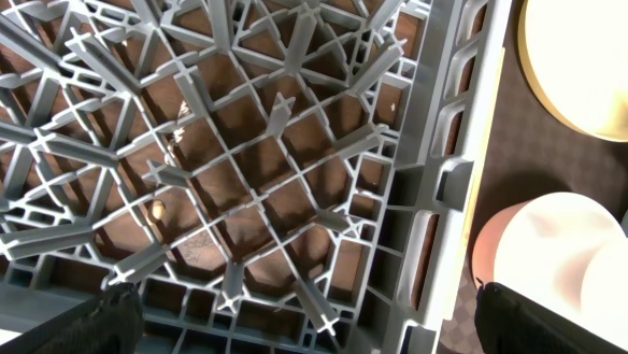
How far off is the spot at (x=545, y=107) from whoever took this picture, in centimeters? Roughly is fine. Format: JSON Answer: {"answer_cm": 31}
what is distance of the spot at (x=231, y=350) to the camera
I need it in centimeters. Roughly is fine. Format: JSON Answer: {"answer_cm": 24}
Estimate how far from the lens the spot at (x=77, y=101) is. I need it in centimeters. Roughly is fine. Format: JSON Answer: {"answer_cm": 25}
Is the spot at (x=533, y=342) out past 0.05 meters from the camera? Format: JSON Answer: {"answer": true}
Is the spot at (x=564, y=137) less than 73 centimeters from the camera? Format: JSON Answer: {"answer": true}
